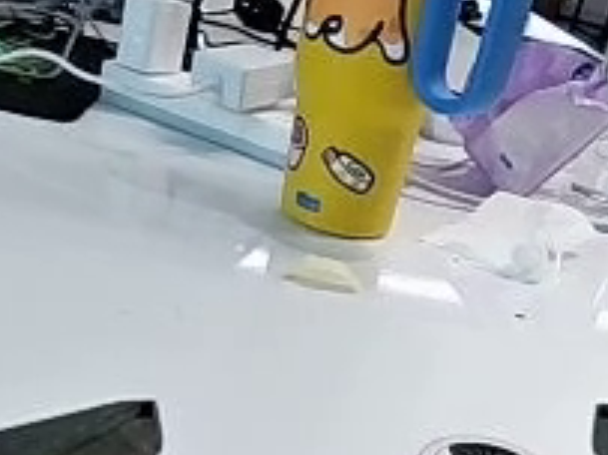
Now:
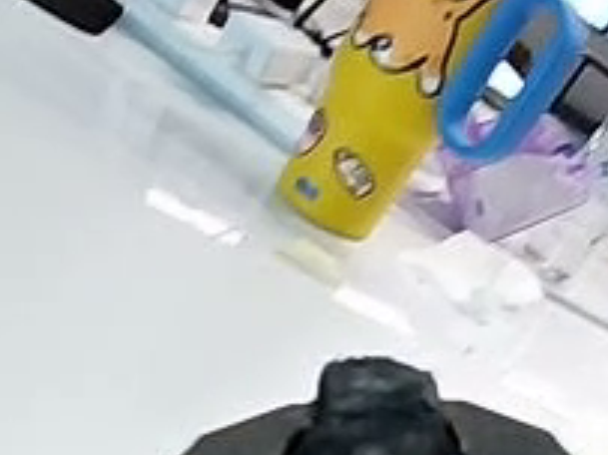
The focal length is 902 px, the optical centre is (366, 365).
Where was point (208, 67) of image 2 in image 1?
[188, 112]
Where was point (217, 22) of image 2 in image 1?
[188, 65]
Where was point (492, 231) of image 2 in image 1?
[527, 182]
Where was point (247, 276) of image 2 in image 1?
[254, 311]
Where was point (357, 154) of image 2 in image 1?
[346, 148]
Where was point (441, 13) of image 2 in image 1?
out of view
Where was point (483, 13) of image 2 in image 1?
out of view
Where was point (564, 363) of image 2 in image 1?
out of view
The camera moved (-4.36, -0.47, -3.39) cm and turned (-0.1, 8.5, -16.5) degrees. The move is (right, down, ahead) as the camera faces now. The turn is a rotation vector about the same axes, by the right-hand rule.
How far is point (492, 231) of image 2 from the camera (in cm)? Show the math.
Match in image 1: (527, 182)
Lens distortion: small
With the camera's turn undone = (527, 182) rotated by (0.1, -8.5, 16.5) degrees = (438, 217)
Parallax in x = 438 - 492 = -54 px
Pixels from centre = 438 - 366 = 72 px
Depth = (focal length * move right - pixels from centre * move ahead) / parallax = (902 * (-4.36) - 72 * (-3.39)) / (-54) = (-3932.72 - (-244.08)) / (-54) = -3688.64 / (-54) = 68.3 cm
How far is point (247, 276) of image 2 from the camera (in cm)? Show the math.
Match in image 1: (254, 311)
Lens distortion: small
With the camera's turn undone = (254, 311) rotated by (0.1, -8.5, 16.5) degrees = (137, 258)
Parallax in x = 137 - 247 = -110 px
Pixels from centre = 137 - 366 = -229 px
Depth = (focal length * move right - pixels from centre * move ahead) / parallax = (902 * (-4.36) - (-229) * (-3.39)) / (-110) = (-3932.72 - 776.31) / (-110) = -4709.03 / (-110) = 42.8 cm
